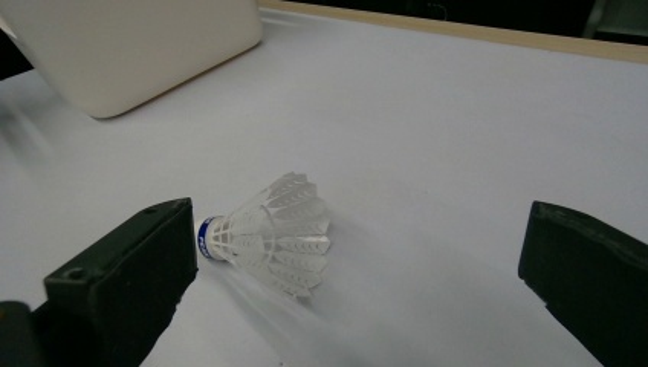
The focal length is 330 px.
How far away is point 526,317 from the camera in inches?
5.94

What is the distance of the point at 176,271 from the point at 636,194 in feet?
0.783

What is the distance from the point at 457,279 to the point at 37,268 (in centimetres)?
26.6

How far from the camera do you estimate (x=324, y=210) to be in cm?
21.7

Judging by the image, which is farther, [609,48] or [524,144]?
[609,48]

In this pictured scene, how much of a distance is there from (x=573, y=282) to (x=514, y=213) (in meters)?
0.131

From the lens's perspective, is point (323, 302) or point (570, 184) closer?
point (323, 302)

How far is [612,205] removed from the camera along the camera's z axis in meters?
0.185

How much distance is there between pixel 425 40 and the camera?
0.382m

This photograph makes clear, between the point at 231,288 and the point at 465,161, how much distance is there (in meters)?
0.171

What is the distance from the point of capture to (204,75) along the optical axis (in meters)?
0.400

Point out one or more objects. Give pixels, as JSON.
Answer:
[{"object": "shuttlecock", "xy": [272, 234]}]

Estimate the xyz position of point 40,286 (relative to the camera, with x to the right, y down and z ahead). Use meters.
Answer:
(-0.180, 0.066, 0.210)

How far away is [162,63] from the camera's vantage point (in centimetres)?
35.7

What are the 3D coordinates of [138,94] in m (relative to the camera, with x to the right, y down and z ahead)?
(-0.197, -0.095, 0.352)

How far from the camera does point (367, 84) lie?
1.069 feet

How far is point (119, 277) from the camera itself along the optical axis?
0.061 m

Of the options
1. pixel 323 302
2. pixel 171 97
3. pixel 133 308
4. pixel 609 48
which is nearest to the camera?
pixel 133 308
